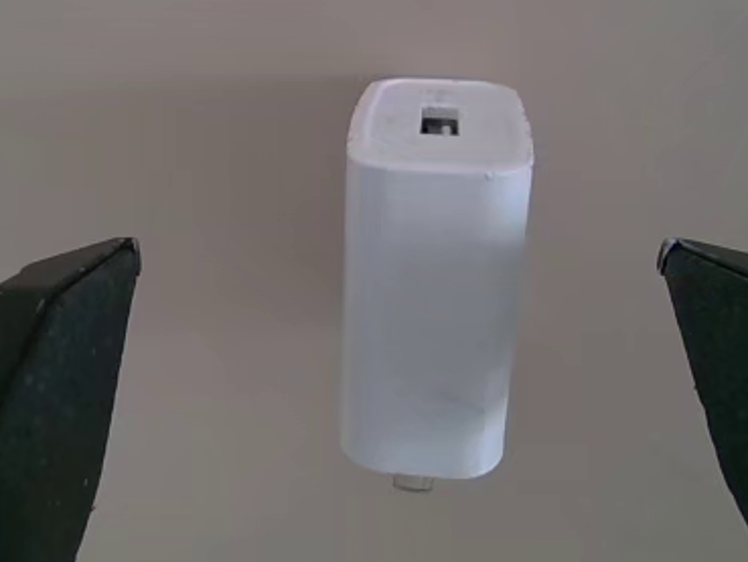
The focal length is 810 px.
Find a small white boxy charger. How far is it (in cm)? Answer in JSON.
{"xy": [440, 151], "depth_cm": 10.7}
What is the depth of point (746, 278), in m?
0.086
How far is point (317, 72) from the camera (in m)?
0.143
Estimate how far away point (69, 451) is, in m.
0.077
